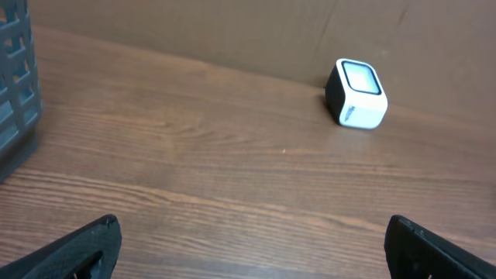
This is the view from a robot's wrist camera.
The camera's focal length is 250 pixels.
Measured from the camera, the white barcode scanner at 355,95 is 447 millimetres away.
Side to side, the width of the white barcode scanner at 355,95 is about 116 millimetres.
